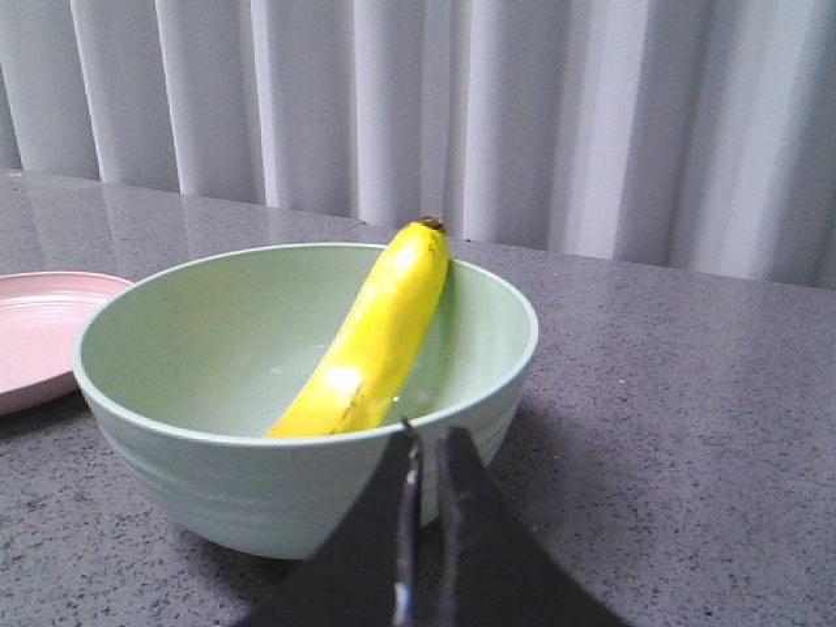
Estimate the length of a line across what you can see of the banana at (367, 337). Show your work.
Actual size ~ 4.0 cm
Opposite edges: (344, 322), (410, 365)
Size in the image = sqrt((410 - 344)**2 + (365 - 322)**2) = 79 px
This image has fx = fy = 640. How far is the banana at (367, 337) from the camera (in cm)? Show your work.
Distance = focal length * actual size / size in the image = 640 * 4.0 / 79 = 32.4 cm
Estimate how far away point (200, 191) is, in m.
0.837
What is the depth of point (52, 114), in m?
0.874
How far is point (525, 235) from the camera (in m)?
0.706
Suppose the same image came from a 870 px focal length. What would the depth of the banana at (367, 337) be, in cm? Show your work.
Distance = focal length * actual size / size in the image = 870 * 4.0 / 79 = 44.1 cm
